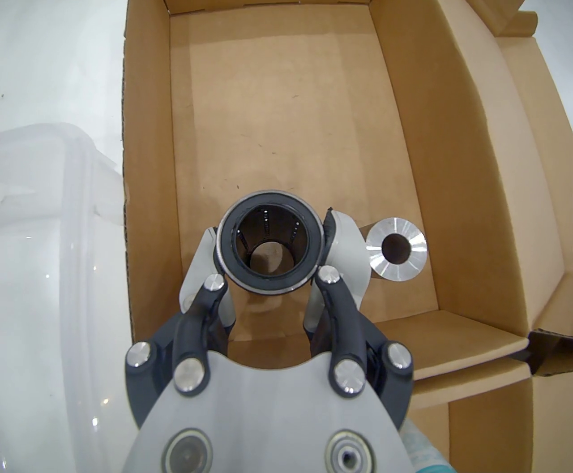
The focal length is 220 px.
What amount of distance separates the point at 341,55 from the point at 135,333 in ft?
0.881

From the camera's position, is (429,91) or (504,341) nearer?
(504,341)

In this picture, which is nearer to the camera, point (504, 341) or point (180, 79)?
point (504, 341)

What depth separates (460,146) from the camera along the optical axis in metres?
0.139

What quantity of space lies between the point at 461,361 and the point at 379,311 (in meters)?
0.067

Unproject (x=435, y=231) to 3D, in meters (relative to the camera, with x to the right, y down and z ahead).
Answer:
(0.125, 0.004, 0.166)

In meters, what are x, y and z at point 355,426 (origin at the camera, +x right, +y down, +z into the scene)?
(0.018, 0.047, 0.048)

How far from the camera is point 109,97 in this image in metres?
0.187

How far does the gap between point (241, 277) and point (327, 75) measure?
198mm

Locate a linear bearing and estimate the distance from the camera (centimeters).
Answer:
(271,199), 10.8 centimeters

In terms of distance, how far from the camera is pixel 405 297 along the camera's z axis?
0.557 ft

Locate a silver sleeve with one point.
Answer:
(374, 257)

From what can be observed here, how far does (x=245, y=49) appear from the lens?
19.3cm

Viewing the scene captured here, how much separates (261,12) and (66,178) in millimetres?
236

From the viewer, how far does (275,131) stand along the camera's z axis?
184 mm

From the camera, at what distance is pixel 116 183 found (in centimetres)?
10.5

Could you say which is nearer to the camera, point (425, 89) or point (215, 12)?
point (425, 89)

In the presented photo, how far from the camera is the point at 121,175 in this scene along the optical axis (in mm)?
112

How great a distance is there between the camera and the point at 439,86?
147 millimetres
